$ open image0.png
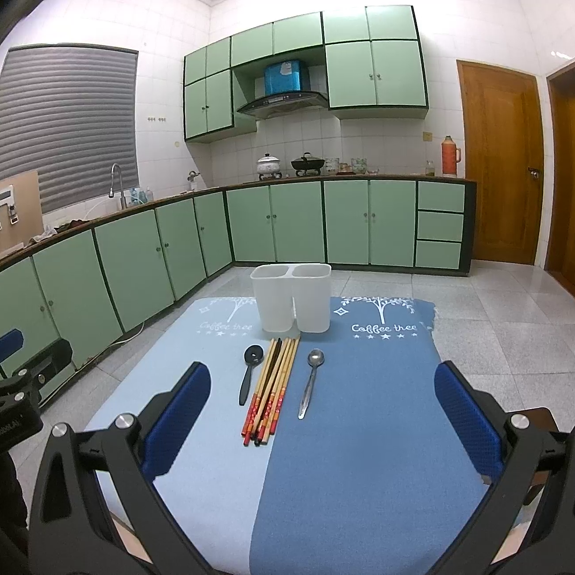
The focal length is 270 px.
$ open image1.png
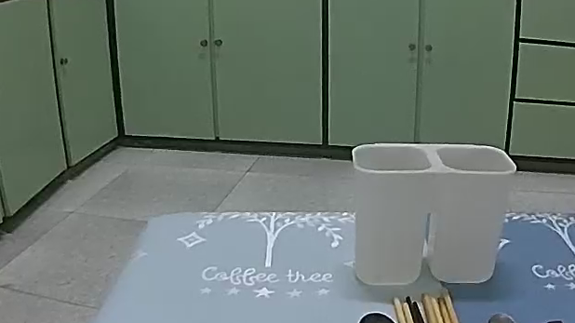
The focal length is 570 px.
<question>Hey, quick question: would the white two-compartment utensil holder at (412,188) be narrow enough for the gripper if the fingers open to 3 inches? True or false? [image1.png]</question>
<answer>False</answer>
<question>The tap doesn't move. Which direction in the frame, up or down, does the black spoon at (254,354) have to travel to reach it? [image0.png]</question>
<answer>up</answer>
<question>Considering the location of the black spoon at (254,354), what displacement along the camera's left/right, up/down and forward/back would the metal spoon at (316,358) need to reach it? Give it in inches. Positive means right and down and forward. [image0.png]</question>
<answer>-4.3, -0.1, 0.5</answer>
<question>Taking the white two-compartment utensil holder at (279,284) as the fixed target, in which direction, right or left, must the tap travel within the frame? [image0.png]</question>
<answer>right</answer>
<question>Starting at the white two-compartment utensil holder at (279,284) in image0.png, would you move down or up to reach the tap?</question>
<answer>up</answer>
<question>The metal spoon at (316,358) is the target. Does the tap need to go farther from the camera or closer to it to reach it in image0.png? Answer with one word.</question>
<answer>closer</answer>
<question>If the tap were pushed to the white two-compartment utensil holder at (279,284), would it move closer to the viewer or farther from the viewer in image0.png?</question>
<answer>closer</answer>
